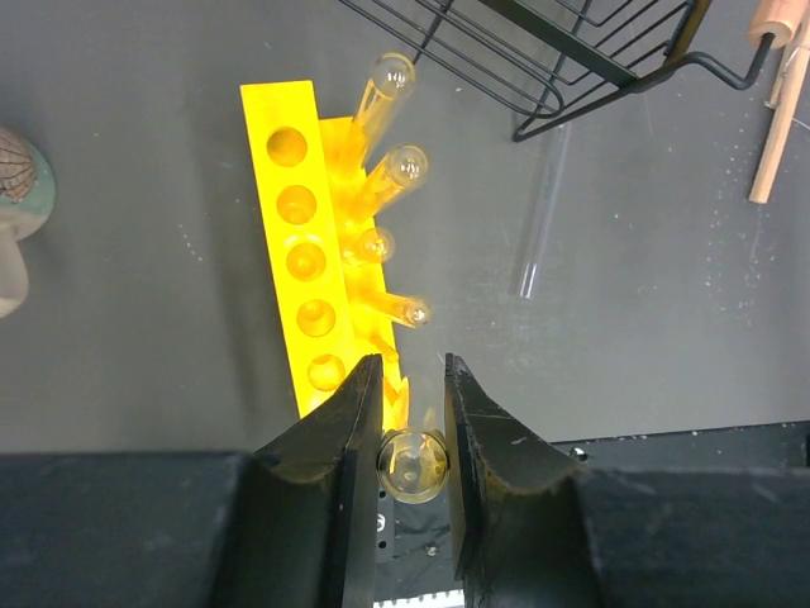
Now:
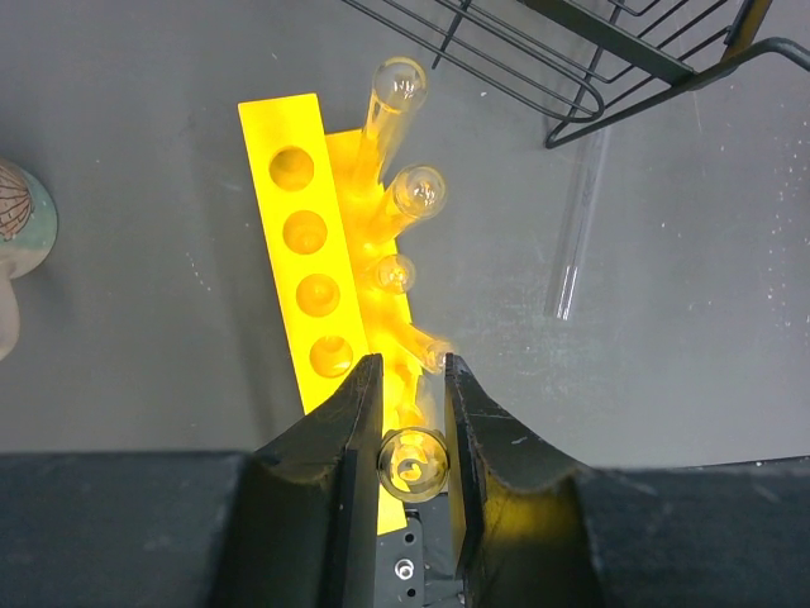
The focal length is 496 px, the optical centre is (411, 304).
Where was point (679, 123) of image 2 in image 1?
[632, 125]
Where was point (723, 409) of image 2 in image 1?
[665, 384]
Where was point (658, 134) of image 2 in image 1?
[614, 134]
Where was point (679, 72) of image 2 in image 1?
[624, 77]
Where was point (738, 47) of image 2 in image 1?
[672, 58]
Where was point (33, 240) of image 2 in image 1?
[34, 205]
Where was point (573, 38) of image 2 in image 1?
[540, 44]
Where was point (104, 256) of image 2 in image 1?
[100, 225]
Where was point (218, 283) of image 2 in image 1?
[209, 254]
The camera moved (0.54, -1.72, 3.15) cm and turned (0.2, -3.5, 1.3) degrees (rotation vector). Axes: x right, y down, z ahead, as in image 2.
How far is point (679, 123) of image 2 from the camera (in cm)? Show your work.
Same point in image 1: (632, 125)
Lens distortion: small
Without the rotation = (632, 125) rotated by (-0.2, 3.5, -1.3) degrees = (665, 116)
Shift in x = 665 - 679 = -14 px
Pixels from centre = 665 - 411 = 254 px
Depth = (focal length × move right - pixels from centre × move ahead) / shift = (496 × 0.54 - 254 × 3.15) / (-14) = (267.84 - 800.1) / (-14) = -532.26 / (-14) = 38.0 cm
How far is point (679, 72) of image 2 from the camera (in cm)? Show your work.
Same point in image 1: (624, 77)
Lens distortion: small
Without the rotation = (624, 77) rotated by (-0.2, 3.5, -1.3) degrees = (655, 67)
Shift in x = 655 - 679 = -24 px
Pixels from centre = 655 - 411 = 244 px
Depth = (focal length × move right - pixels from centre × move ahead) / shift = (496 × 0.54 - 244 × 3.15) / (-24) = (267.84 - 768.6) / (-24) = -500.76 / (-24) = 20.9 cm
